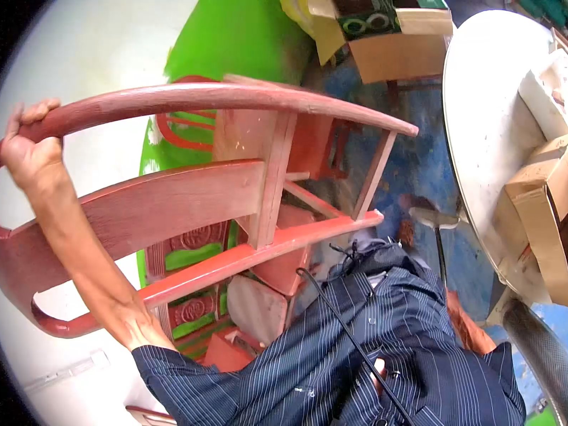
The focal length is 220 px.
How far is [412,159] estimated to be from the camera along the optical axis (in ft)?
3.48

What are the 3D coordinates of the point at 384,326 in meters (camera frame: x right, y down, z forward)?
(0.144, 0.169, 0.266)

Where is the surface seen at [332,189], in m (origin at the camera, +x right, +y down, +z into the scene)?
(0.285, -0.143, 1.276)

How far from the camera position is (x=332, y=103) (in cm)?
31.1

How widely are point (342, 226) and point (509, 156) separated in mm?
571

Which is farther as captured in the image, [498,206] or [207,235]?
[207,235]

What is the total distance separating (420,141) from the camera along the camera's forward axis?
3.337 ft

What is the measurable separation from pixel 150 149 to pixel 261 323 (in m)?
1.07

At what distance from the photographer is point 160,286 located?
0.30 m

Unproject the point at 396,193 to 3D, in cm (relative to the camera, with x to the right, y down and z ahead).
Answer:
(63.8, -11.4, 113.2)

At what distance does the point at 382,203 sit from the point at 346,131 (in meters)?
0.47

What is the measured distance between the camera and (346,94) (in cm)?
118.5

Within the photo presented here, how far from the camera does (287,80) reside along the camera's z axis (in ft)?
4.04

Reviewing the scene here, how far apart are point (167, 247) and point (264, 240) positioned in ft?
2.15

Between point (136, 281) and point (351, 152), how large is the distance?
1.34 metres

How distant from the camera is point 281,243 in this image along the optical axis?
1.444 feet

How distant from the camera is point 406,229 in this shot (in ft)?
3.54

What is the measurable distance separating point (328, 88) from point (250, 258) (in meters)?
1.21

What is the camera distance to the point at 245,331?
123.9 centimetres

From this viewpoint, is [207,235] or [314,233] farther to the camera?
[207,235]
